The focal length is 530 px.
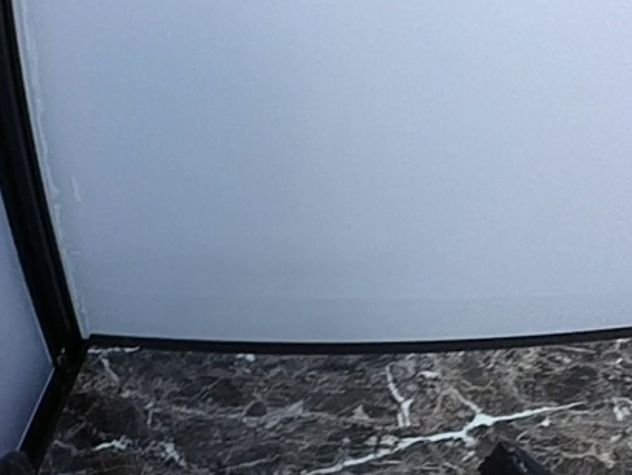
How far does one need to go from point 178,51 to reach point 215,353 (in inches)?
10.79

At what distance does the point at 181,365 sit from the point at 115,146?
0.680 ft

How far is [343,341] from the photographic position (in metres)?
0.533

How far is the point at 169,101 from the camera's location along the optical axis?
0.404m

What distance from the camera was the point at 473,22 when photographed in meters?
0.381

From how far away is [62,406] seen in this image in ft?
1.404

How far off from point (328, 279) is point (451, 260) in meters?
0.118

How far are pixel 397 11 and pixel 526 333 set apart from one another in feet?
1.165

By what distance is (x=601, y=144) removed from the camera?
43.5 centimetres

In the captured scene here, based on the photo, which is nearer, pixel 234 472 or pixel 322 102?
pixel 234 472

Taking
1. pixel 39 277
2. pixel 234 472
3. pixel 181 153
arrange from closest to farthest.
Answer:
pixel 234 472
pixel 181 153
pixel 39 277

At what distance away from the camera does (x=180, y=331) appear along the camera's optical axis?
52.4 cm

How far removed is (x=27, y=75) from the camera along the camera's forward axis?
0.384 metres

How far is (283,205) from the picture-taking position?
0.454m

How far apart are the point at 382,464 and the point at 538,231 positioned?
0.837 ft

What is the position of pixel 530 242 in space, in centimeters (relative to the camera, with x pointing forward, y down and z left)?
(48.2, 0.6, -20.6)

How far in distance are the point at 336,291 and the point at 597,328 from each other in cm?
30.6

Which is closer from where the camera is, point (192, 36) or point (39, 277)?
point (192, 36)

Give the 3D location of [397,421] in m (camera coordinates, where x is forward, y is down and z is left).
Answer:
(0.422, 0.153, -0.070)

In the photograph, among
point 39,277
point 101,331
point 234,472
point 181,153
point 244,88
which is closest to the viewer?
point 234,472

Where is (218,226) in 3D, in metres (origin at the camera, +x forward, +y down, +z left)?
(0.463, -0.009, 0.086)

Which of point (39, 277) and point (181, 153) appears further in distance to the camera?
point (39, 277)

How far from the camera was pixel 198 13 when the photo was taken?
1.213ft
